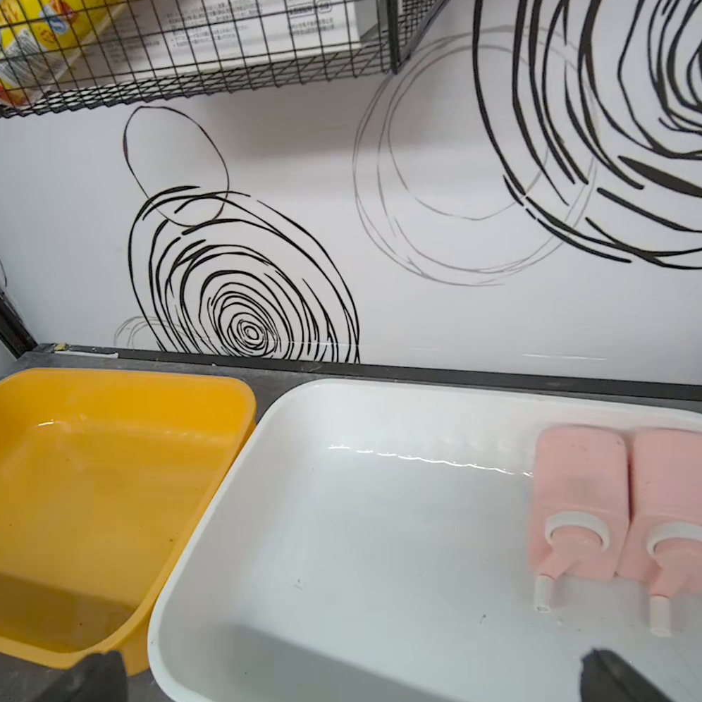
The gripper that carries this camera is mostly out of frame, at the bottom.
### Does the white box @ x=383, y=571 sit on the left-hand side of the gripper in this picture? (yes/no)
No

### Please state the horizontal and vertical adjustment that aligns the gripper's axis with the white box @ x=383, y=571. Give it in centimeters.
2.3 cm to the right, 17.8 cm down

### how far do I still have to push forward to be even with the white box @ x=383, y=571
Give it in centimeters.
Approximately 20.7 cm

